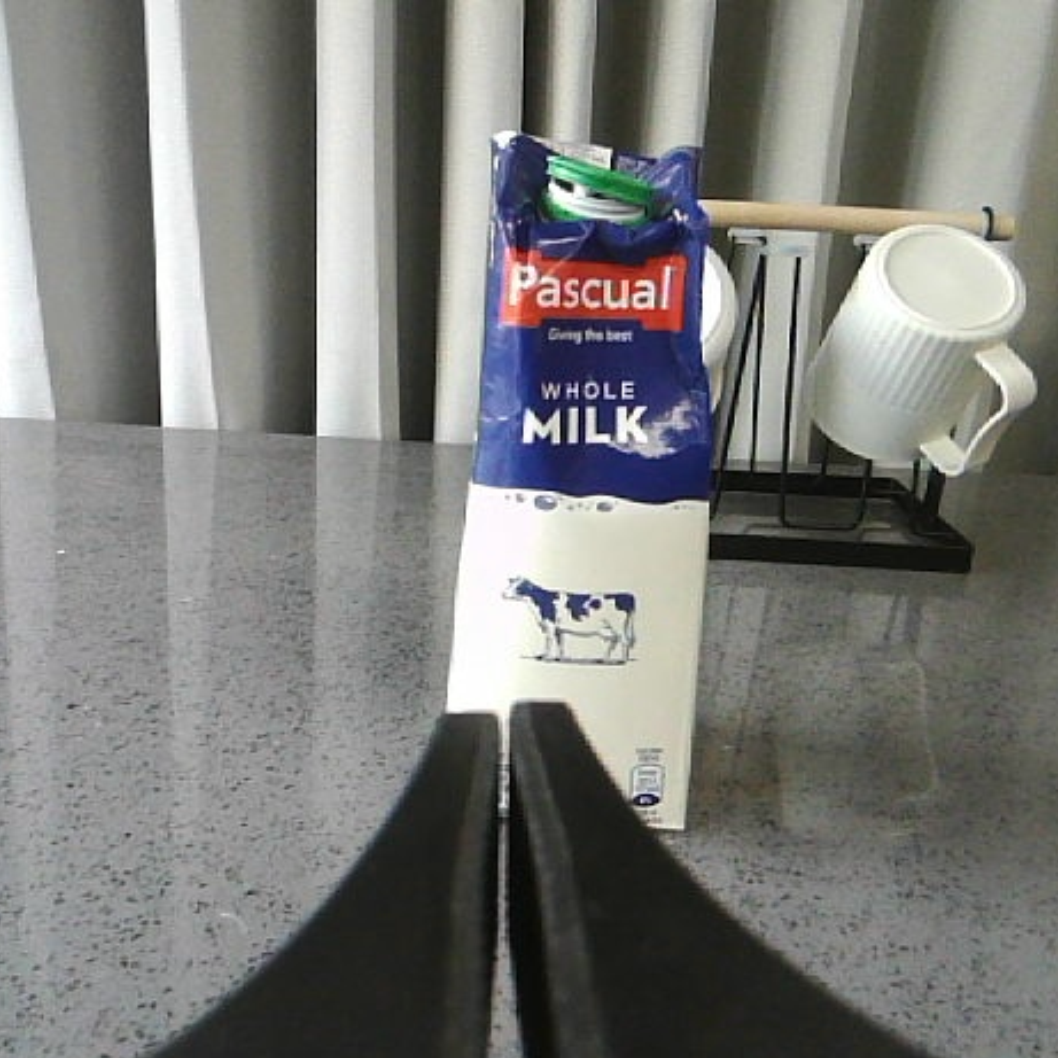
Question: Not the length, the width: how wide is the cup @ (928, 315)? Roughly is fine. Don't use digits.
Answer: ninety-six millimetres

Question: please estimate depth for the cup @ (928, 315)
Roughly is fine. Don't use digits.
Answer: five hundred nineteen millimetres

